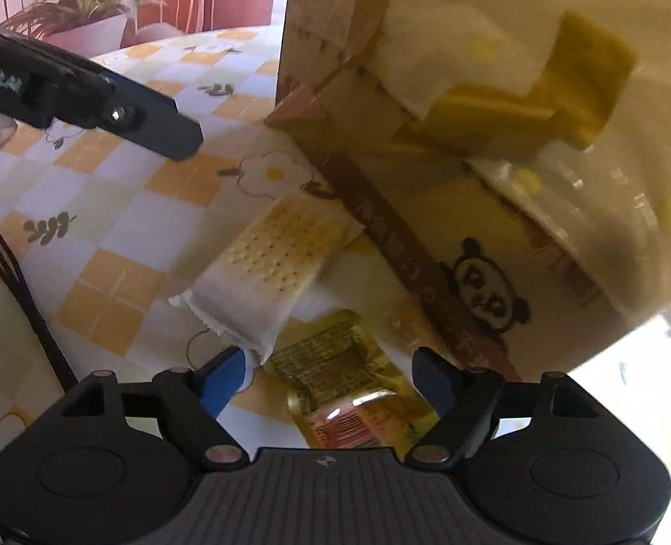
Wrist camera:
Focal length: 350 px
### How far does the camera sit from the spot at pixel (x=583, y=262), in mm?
About 102 mm.

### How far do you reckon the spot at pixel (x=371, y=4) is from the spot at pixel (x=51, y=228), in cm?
About 23.9 cm.

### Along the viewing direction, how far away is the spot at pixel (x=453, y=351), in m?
About 0.182 m.

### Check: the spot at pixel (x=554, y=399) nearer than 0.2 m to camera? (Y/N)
Y.

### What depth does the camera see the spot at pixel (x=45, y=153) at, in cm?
About 22.0 cm.

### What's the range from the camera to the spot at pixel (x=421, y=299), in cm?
About 19.4 cm.

